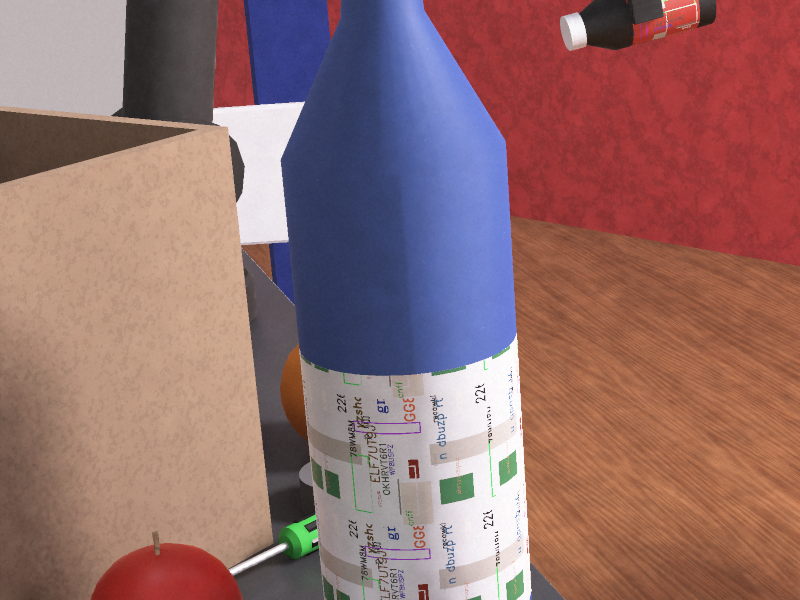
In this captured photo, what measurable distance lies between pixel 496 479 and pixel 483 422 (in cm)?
2.6

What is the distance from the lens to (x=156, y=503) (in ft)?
2.475

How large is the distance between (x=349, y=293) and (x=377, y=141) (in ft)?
0.192

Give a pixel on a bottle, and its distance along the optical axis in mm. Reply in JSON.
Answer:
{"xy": [619, 28], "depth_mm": 1328}

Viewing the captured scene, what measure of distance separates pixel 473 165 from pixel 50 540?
0.270 metres

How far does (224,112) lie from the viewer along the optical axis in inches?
92.21

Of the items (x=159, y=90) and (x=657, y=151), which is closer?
(x=159, y=90)

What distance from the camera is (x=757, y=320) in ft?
12.647

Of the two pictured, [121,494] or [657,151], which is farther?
[657,151]

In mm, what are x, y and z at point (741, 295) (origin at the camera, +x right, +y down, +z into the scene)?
(874, -12, 4051)

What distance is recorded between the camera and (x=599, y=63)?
180.28 inches

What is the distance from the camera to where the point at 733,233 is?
438.8 cm

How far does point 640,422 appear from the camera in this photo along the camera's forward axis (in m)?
3.291

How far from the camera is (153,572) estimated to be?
66.6cm

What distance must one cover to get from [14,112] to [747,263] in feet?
11.996

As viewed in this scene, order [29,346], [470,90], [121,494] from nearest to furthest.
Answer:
[470,90]
[29,346]
[121,494]

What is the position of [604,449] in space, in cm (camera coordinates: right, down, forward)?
(41.0, 29.9, 317.1)

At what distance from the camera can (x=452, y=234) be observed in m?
0.587
